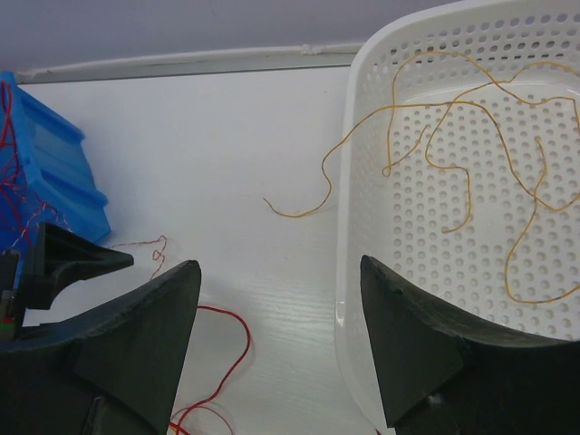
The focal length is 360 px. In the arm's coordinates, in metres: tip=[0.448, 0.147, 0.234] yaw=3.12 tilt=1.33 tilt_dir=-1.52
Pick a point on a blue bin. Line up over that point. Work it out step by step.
Blue bin: pixel (53, 189)
Going straight down, the gripper lands at: (337, 316)
Gap right in the picture ≈ -0.289 m
Gap up in the picture ≈ 0.146 m
Picture right, in the arm's axes = (cos(yaw), sin(yaw)) = (cos(3.12), sin(3.12)) = (-1.000, 0.022)
Picture up, in the arm's axes = (-sin(yaw), cos(yaw)) = (-0.022, -1.000)
Move = gap right × picture right + gap up × picture up = -0.289 × (-1.000, 0.022) + 0.146 × (-0.022, -1.000) = (0.286, -0.152) m
New position = tip + move = (0.448, 0.147) + (0.286, -0.152) = (0.734, -0.005) m
Length of the move = √(0.286² + (-0.152)²) = 0.324 m
Lined up before the move (within 0.02 m)? 0.324 ≥ 0.02, so no
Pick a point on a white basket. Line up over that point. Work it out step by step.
White basket: pixel (393, 217)
Going straight down, the gripper lands at: (337, 316)
Gap right in the picture ≈ 0.049 m
Gap up in the picture ≈ 0.103 m
Picture right, in the arm's axes = (cos(yaw), sin(yaw)) = (cos(3.12), sin(3.12)) = (-1.000, 0.022)
Picture up, in the arm's axes = (-sin(yaw), cos(yaw)) = (-0.022, -1.000)
Move = gap right × picture right + gap up × picture up = 0.049 × (-1.000, 0.022) + 0.103 × (-0.022, -1.000) = (-0.051, -0.102) m
New position = tip + move = (0.448, 0.147) + (-0.051, -0.102) = (0.397, 0.045) m
Length of the move = √((-0.051)² + (-0.102)²) = 0.114 m
Lined up before the move (within 0.02 m)? 0.114 ≥ 0.02, so no
